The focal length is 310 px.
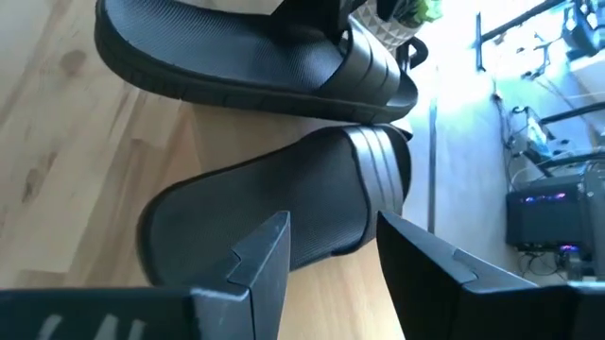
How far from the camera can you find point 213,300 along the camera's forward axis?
1.57 inches

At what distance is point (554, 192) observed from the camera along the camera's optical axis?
2.444m

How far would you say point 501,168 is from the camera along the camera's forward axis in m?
2.835

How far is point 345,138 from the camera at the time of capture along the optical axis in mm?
229

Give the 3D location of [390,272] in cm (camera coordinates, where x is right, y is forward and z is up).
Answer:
(2.5, 9.2, -3.1)

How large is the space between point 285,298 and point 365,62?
0.189 m

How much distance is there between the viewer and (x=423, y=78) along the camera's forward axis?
7.829 feet

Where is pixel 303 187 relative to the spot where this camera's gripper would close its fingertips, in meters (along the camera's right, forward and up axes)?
(-0.013, 0.104, 0.007)

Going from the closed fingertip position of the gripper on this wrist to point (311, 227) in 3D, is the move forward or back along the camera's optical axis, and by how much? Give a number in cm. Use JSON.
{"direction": "forward", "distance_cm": 10.2}

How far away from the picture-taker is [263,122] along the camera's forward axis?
0.806 ft

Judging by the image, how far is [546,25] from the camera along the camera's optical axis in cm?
309.3

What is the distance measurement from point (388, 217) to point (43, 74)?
367 millimetres

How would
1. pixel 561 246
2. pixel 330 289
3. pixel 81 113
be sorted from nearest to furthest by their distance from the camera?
pixel 330 289 < pixel 81 113 < pixel 561 246

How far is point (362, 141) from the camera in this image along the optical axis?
0.762 ft

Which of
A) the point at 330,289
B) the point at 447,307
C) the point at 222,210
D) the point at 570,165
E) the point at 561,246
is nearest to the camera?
the point at 447,307

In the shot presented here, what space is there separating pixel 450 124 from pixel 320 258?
256.5 centimetres

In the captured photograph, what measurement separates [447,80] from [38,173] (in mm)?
2847

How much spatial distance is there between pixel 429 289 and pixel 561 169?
362.3cm

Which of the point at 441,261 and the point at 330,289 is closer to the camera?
the point at 441,261

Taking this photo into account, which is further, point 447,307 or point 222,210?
point 222,210

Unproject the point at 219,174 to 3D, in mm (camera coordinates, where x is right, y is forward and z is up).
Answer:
(-54, 186, -2)

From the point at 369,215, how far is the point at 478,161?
9.083 feet

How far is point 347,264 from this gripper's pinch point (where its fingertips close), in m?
0.190

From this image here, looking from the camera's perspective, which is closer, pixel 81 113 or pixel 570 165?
pixel 81 113

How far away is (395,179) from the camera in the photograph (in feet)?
0.822

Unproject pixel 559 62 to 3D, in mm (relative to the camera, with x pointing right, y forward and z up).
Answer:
(2764, 3329, 1188)

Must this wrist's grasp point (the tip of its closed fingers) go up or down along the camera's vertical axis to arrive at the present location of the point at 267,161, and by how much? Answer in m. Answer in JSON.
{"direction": "up", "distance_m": 0.024}
